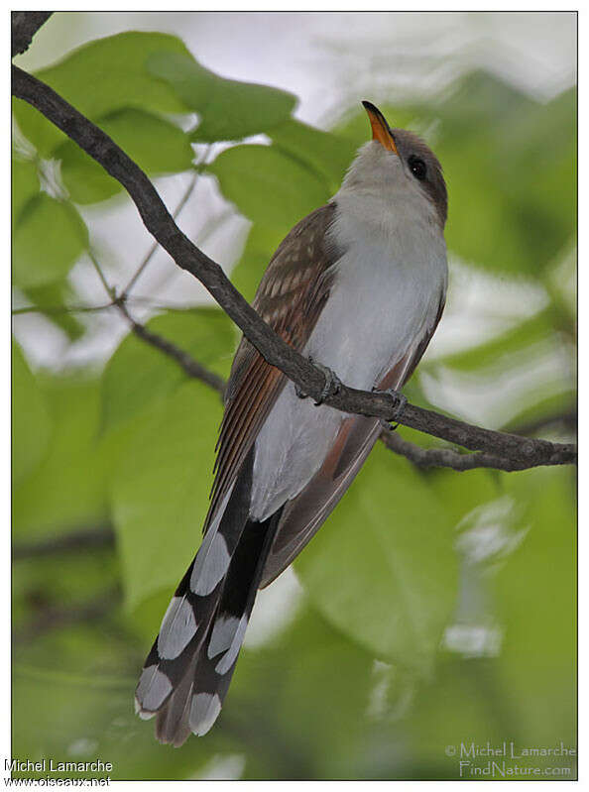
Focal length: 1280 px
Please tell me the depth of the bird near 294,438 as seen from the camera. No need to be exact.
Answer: 55 cm
